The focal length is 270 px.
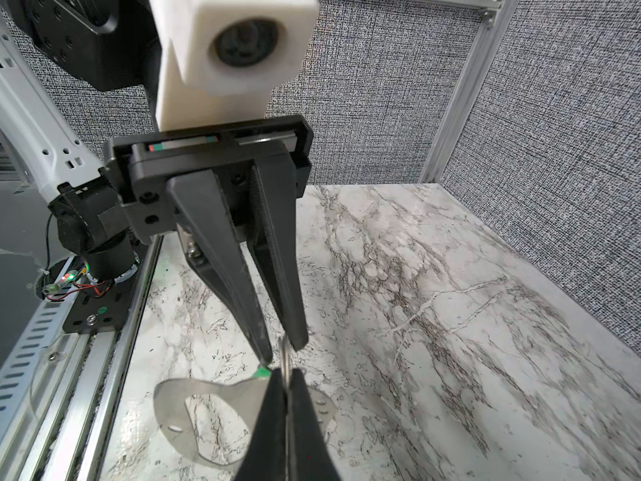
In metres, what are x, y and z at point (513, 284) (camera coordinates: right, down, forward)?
(0.339, 0.072, 0.531)

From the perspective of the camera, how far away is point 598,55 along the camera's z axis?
50.5 centimetres

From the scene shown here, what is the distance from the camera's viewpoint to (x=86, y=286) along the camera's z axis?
13.49 inches

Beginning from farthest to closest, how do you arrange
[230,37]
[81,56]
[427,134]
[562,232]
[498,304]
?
[427,134] → [562,232] → [498,304] → [81,56] → [230,37]

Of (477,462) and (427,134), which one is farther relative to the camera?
(427,134)

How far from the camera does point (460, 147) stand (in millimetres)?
771

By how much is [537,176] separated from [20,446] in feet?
2.88

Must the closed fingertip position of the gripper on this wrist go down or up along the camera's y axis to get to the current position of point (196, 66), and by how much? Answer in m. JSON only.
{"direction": "up", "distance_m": 0.088}

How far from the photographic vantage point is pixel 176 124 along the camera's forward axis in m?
0.11

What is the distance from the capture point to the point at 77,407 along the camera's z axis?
26.3 centimetres

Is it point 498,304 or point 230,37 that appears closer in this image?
point 230,37

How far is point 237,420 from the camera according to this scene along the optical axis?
28.8cm

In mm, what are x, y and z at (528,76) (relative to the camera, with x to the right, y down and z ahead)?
(427, -321, 605)

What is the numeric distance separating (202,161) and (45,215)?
574 mm

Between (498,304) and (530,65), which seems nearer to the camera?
(498,304)

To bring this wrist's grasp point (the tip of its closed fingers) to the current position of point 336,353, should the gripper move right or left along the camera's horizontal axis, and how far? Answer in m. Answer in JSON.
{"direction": "right", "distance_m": 0.030}

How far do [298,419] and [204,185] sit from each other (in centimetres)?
8.8

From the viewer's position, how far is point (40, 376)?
0.27 m

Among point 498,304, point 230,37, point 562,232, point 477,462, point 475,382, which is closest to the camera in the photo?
point 230,37

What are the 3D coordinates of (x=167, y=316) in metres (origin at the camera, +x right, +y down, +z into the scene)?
(-0.216, 0.099, 0.357)

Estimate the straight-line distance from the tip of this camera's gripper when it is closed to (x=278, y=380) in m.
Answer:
0.01

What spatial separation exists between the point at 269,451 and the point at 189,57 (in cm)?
8.9

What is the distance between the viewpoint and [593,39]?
0.51m

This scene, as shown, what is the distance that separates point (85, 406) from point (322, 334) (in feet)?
0.92

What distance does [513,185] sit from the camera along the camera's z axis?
652 mm

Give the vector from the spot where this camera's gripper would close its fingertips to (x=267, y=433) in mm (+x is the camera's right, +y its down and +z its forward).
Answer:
(-1, -3, -29)

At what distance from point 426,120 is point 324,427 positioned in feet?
2.40
